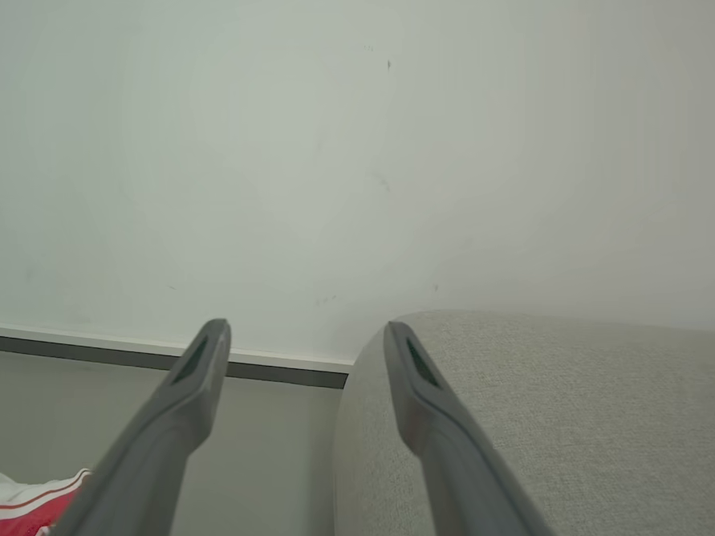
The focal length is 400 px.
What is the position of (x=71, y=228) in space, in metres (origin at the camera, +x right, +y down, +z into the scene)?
(-0.504, -0.073, 0.640)

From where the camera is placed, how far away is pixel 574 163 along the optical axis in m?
0.653

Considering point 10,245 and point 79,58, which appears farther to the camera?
point 10,245

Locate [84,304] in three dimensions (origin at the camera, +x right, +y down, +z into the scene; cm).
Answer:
(-53.2, 6.8, 70.1)

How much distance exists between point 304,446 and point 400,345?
643 millimetres

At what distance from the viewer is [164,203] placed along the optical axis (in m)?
0.637

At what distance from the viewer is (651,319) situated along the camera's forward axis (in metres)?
0.774

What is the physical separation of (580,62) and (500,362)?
46.9cm

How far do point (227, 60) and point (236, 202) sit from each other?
0.203 metres

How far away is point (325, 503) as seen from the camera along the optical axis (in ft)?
1.851

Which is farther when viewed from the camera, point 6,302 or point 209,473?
point 6,302

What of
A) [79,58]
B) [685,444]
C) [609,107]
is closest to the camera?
[685,444]

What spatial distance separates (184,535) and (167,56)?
0.674m

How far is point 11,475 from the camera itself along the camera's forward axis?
499mm

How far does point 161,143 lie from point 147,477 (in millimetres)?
648

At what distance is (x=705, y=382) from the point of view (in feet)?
1.157

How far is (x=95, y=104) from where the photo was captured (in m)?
0.571

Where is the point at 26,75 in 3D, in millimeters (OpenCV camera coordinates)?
(-495, -292, 547)

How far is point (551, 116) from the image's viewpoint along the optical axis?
2.044ft

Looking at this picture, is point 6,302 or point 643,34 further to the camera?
point 6,302

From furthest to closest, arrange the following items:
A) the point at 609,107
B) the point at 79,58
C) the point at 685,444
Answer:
1. the point at 609,107
2. the point at 79,58
3. the point at 685,444

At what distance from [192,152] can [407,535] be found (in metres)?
0.590

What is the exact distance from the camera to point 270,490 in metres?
0.568
